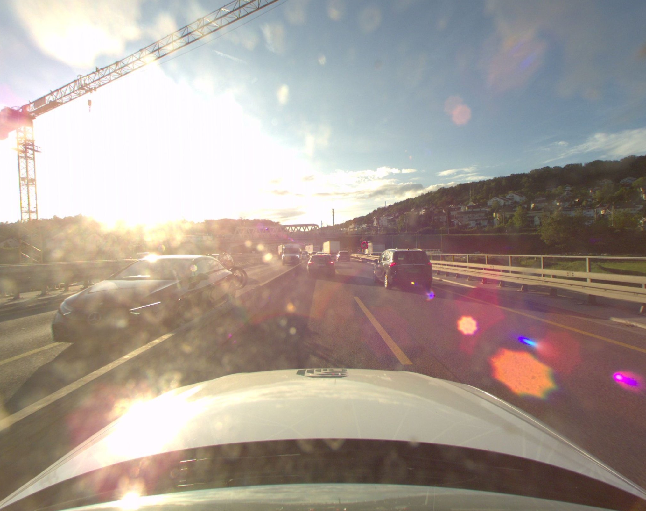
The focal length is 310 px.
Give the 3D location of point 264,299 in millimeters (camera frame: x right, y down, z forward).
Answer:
(-1729, 1284, 9125)

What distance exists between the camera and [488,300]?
9.61 m

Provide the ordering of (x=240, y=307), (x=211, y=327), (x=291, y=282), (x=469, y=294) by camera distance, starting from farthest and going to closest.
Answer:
(x=291, y=282), (x=469, y=294), (x=240, y=307), (x=211, y=327)

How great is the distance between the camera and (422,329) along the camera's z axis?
6106 mm

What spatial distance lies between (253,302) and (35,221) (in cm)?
6510

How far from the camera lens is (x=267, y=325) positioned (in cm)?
655

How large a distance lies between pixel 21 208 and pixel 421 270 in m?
67.5

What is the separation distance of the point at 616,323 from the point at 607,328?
67cm

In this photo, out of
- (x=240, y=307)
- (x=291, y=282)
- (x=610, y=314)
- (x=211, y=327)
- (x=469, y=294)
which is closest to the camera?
(x=211, y=327)

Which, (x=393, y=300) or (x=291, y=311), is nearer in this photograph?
(x=291, y=311)

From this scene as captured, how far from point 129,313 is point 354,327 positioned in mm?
4025

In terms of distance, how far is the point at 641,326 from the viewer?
6201 mm

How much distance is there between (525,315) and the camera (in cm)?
727

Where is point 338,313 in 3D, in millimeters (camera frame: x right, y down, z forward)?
(387, 1429, 7731)

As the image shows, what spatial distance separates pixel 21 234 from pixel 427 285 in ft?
219

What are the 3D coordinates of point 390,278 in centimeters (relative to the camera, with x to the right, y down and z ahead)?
(253, 86, 1162)

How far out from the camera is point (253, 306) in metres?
7.67

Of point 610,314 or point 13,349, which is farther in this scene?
point 610,314

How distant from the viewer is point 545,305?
8721 mm

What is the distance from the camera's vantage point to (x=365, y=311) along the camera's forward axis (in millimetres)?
7938

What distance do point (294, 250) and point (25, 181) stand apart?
4888cm

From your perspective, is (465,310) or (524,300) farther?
(524,300)

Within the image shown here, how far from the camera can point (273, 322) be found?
22.2 ft
